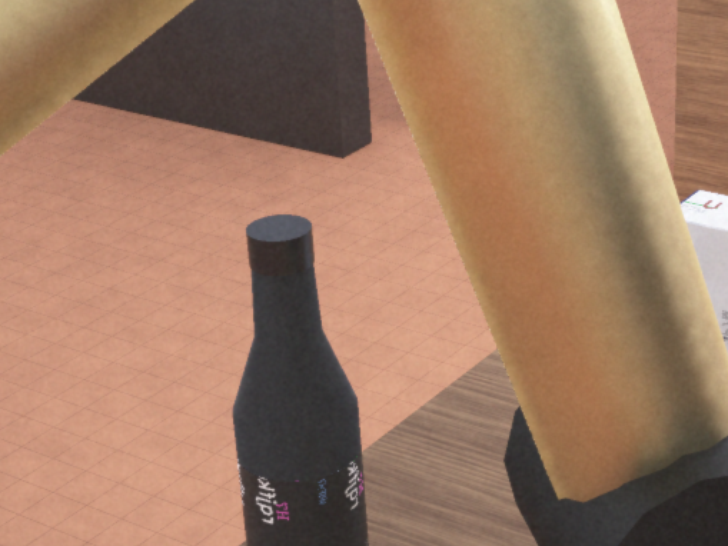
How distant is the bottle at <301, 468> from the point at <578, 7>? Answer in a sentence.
Between the point at <578, 7> and the bottle at <301, 468>, the distance is 34.4 cm.
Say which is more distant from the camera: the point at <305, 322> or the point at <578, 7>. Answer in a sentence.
Of the two, the point at <305, 322> and the point at <578, 7>, the farther is the point at <305, 322>.
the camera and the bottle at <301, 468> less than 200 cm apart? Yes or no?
Yes.
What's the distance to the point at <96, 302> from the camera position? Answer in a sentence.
The z-distance from the camera to the point at <96, 302> is 270.8 cm.
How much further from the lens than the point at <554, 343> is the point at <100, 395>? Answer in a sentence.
The difference in camera distance, the point at <100, 395> minus the point at <554, 343>, is 186.9 cm.
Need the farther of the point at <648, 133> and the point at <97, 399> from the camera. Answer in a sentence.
Of the two, the point at <648, 133> and the point at <97, 399>, the farther is the point at <97, 399>.
